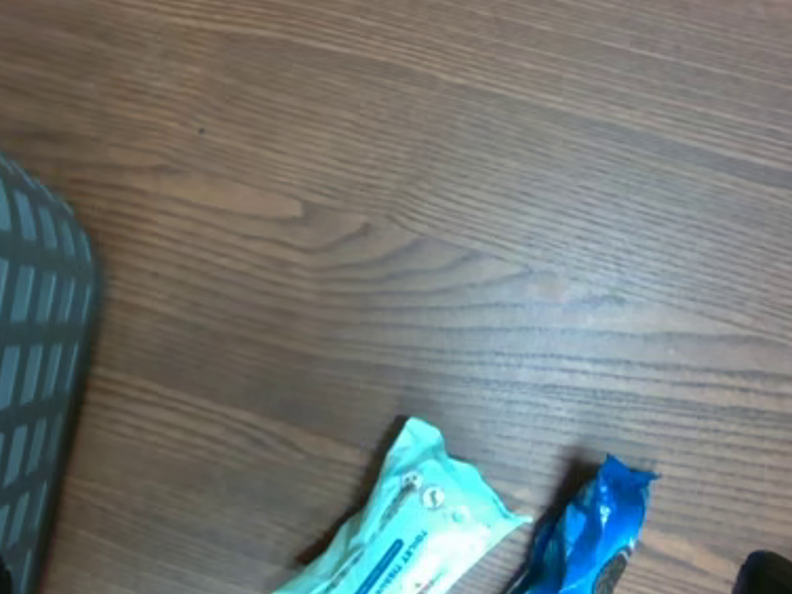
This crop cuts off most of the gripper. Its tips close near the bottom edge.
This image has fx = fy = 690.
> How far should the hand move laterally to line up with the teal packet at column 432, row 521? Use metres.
right by 0.036 m
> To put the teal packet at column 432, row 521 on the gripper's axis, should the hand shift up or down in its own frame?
down
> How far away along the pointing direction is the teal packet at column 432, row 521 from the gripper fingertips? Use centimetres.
about 21.0 cm
